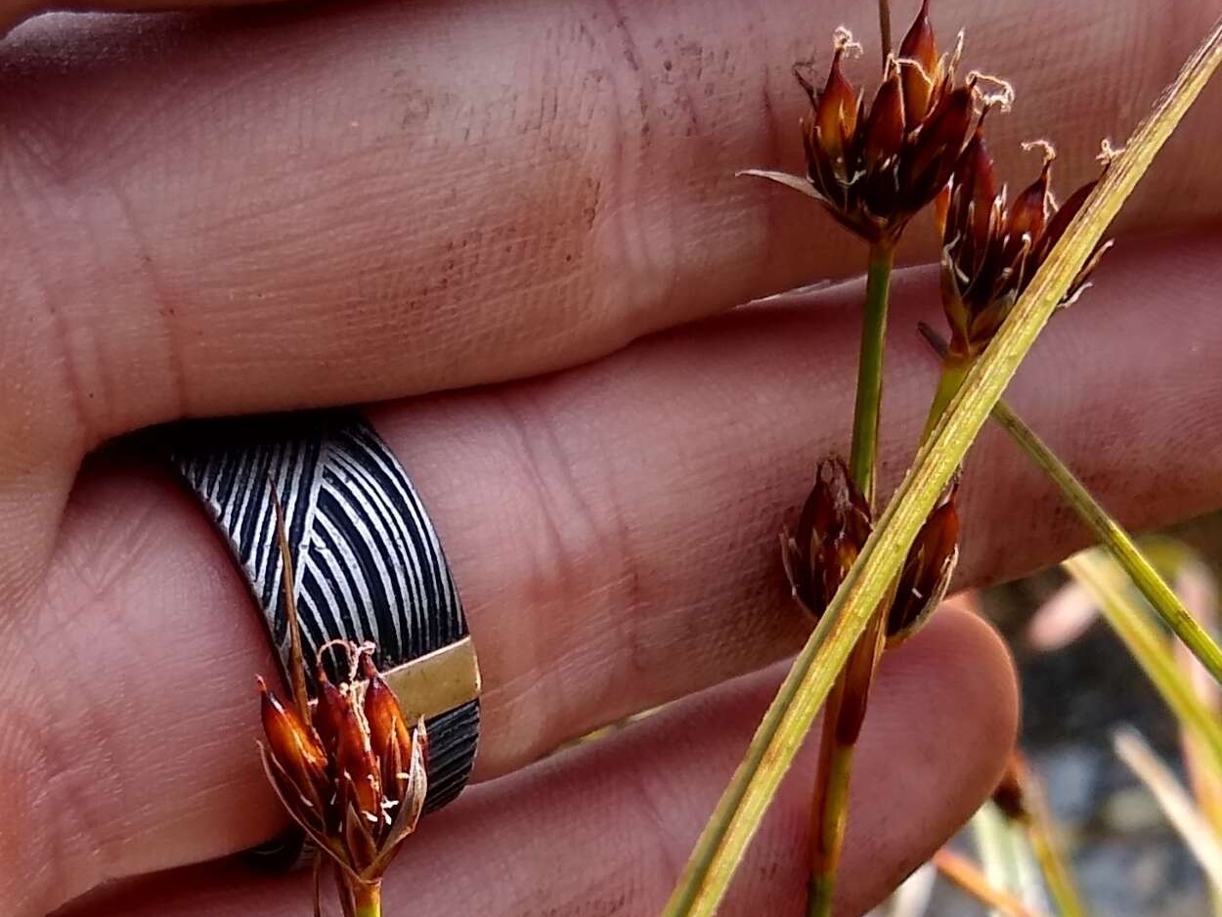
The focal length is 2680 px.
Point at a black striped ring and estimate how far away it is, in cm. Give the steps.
Location: (335, 550)
Endpoints: (239, 422), (475, 747)
Span in pixels = sqrt((475 - 239)^2 + (747 - 422)^2) = 402 px
True span ≈ 2.3 cm
Distance = focal length * true span / span in pixels = 2680 * 2.3 / 402 = 15.3 cm
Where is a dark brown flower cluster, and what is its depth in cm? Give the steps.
Location: (932, 168)
Endpoints: (835, 36), (1068, 300)
Span in pixels = sqrt((1068 - 835)^2 + (300 - 36)^2) = 352 px
True span ≈ 1.6 cm
Distance = focal length * true span / span in pixels = 2680 * 1.6 / 352 = 12.2 cm
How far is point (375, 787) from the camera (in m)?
0.115
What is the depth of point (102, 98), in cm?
14.6
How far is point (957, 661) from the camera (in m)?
0.176
